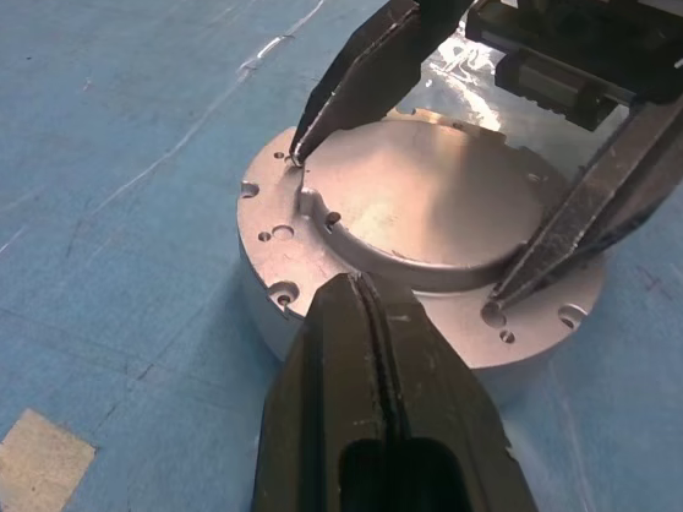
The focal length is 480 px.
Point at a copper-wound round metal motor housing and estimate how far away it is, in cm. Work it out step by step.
Pixel: (421, 200)
Opposite edges: (237, 211), (601, 283)
Size in pixels = √((601 − 237)² + (283 − 211)²) = 371 px
Real size ≈ 8.8 cm
Depth = focal length × real size / size in pixels = 480 × 8.8 / 371 = 11.4 cm
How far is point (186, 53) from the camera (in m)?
0.237
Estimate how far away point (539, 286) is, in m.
0.101
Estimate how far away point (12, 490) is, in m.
0.112
